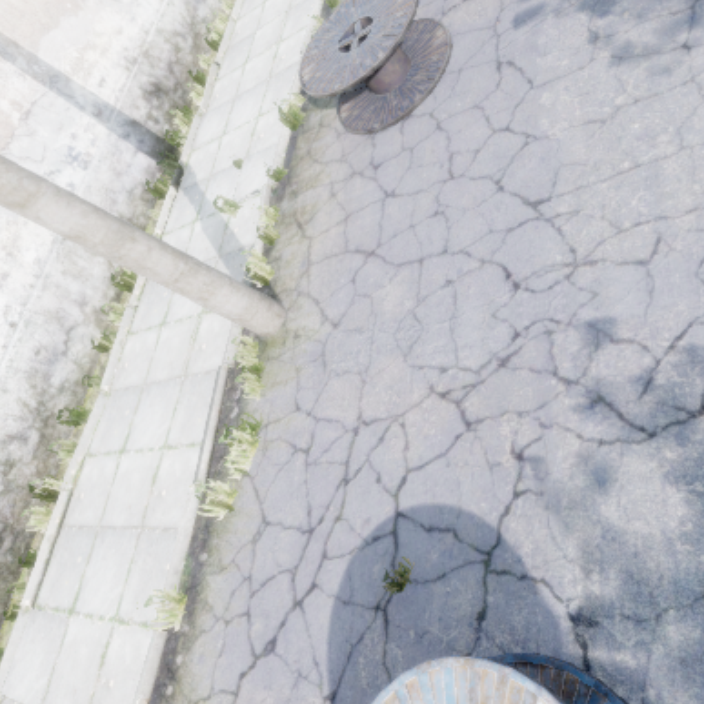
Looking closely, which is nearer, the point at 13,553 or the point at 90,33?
the point at 13,553

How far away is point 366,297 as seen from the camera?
22.6ft

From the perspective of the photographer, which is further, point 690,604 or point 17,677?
point 17,677

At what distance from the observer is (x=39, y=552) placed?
926cm

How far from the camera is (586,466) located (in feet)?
14.9

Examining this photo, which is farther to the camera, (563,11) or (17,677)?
(17,677)

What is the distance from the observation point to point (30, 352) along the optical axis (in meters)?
9.99

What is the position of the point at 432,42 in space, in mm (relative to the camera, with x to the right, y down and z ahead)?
(1166, -4496, 7815)

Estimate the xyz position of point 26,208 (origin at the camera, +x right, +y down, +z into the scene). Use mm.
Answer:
(-2992, -1393, 5707)

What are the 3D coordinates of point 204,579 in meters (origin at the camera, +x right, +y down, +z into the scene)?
(-1.54, 2.40, 7.02)

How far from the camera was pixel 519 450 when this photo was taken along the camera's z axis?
4.97 metres

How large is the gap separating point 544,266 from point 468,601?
2974mm

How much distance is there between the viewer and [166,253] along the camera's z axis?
6572 millimetres

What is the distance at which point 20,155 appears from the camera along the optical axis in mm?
10120

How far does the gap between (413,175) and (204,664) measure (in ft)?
19.0

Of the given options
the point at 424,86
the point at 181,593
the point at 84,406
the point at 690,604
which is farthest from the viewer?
the point at 84,406

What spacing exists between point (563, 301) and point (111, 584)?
6.55m

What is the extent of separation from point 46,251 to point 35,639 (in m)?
5.69

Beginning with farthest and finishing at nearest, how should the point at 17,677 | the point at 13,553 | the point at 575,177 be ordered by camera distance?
the point at 13,553, the point at 17,677, the point at 575,177

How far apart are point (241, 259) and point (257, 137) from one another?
8.81 feet

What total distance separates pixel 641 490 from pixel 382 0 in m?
6.93

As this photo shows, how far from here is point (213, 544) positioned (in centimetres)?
712

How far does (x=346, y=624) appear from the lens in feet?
18.3
